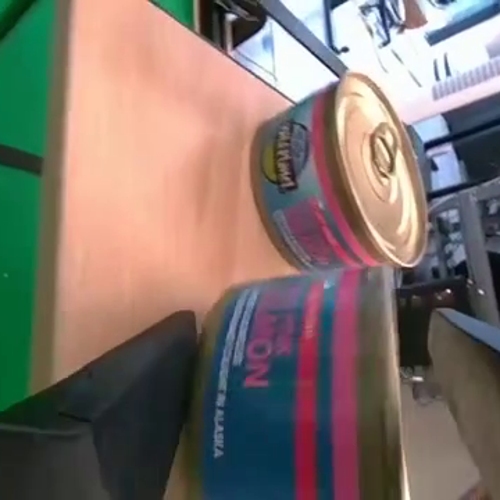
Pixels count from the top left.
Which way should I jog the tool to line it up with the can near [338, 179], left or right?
right

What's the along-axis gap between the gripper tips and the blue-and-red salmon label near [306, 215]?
7.3 centimetres

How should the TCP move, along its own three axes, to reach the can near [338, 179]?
right: 1.1 centimetres / up: 2.2 centimetres / forward: 6.8 centimetres

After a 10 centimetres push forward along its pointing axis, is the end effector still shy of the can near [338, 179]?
no

